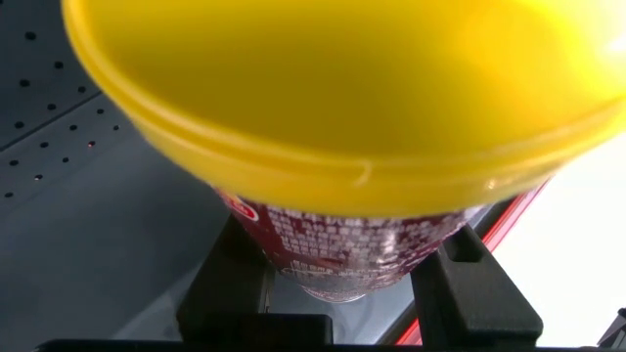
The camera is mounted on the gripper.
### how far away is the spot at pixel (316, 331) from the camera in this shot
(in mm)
Around 64 mm.

